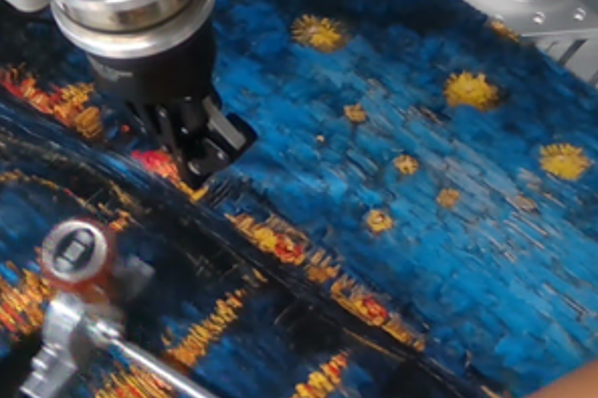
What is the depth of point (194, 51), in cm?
51.7
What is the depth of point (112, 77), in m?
0.521
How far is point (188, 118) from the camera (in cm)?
55.8
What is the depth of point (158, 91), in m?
0.525
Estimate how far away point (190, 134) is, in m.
0.595
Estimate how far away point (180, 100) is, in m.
0.546
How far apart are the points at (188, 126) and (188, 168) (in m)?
0.068
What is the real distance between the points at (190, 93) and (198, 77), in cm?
1.1
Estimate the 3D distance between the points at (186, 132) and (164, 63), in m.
0.078
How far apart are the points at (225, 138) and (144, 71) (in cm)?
7.1
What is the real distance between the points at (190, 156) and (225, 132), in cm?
6.3
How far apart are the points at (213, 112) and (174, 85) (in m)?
0.037
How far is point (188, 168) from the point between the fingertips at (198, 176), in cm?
2.7
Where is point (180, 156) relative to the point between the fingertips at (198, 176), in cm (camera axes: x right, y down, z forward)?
-0.5, -1.0, -4.6
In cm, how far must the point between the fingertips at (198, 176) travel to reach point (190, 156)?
4.8
